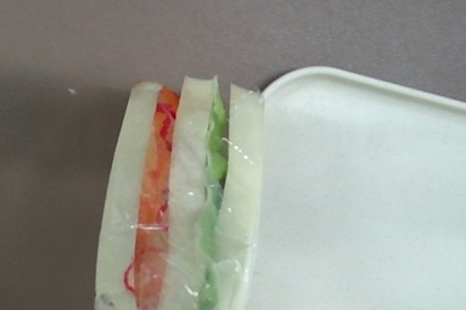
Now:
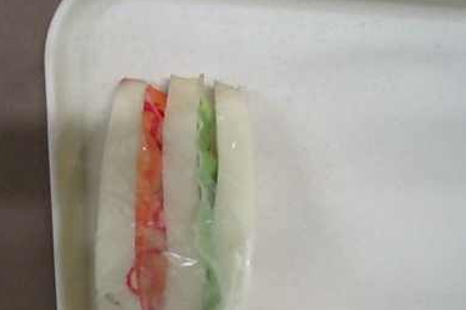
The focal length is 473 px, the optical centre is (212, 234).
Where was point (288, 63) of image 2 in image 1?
[419, 154]
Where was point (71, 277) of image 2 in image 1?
hidden
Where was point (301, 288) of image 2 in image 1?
out of view
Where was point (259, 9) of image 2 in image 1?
[408, 111]
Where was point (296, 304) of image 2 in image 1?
out of view
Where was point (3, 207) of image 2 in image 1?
hidden
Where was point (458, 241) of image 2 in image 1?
out of view
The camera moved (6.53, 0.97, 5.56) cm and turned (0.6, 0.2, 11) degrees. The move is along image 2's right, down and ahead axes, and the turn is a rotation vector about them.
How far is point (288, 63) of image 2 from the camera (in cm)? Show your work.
Same point in image 1: (419, 154)
Lens distortion: small
Corrected for the turn = (419, 154) rotated by (-0.6, -0.2, -11) degrees = (398, 121)
Shift in x = 398 - 288 = 110 px
Pixels from centre = 398 - 212 = 186 px
Depth = (focal length * move right - pixels from centre * move ahead) / shift = (473 * 6.53 - 186 * 5.56) / 110 = (3088.69 - 1034.16) / 110 = 2054.53 / 110 = 18.7 cm
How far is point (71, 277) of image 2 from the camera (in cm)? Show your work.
Same point in image 1: hidden, so can't triangulate
Depth by eye ~ 20.5 cm
